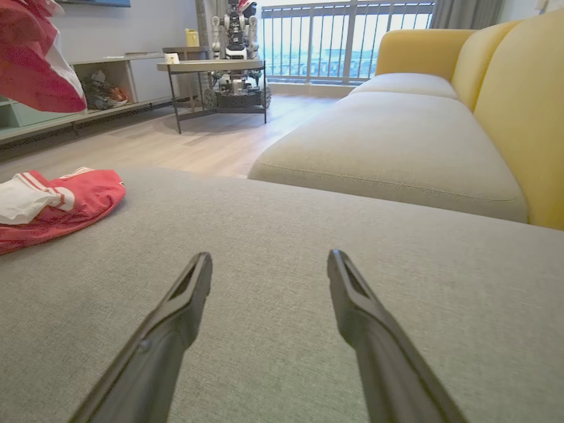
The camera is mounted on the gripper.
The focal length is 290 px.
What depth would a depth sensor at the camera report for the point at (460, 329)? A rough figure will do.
approximately 8 in

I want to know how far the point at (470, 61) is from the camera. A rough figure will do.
approximately 65 in

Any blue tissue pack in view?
no

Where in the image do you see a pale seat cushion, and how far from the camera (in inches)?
(399, 141), 28 in

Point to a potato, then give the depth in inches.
not in the image

